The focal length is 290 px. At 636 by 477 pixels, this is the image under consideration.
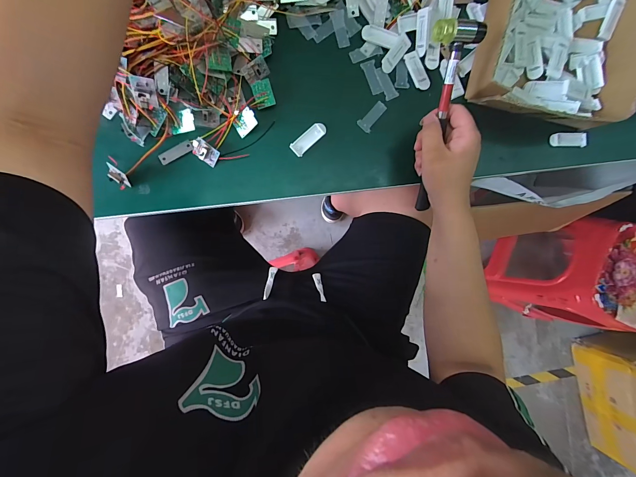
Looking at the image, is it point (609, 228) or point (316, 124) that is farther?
point (609, 228)

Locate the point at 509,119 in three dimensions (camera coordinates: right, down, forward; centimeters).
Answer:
(30.9, -19.2, 47.6)

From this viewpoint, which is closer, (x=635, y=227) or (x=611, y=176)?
(x=611, y=176)

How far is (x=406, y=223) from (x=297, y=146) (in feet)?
0.85

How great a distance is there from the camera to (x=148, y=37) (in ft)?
1.15

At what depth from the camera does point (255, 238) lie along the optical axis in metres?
1.14

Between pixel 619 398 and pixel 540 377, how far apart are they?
248 millimetres

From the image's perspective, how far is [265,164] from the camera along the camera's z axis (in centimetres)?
42.1

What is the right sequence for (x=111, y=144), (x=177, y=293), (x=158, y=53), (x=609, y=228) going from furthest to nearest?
(x=609, y=228)
(x=177, y=293)
(x=111, y=144)
(x=158, y=53)

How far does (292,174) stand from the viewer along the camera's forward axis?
42.6cm

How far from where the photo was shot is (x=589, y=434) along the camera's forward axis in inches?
53.29

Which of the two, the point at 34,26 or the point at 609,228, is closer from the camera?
the point at 34,26

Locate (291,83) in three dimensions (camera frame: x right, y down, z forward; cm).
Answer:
(-3.8, -21.6, 41.2)

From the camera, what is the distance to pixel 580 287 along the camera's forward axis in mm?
803

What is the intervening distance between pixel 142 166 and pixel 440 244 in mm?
418

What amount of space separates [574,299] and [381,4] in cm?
92.8

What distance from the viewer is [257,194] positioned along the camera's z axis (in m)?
0.43

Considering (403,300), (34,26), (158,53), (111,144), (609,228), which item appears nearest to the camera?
(34,26)

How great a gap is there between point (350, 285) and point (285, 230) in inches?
24.28

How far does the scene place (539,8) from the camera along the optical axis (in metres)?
0.43

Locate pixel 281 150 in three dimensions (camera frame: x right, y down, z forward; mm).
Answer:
(-52, -124, 417)

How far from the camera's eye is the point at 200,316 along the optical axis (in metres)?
0.52

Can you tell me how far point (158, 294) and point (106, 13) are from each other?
17.13 inches
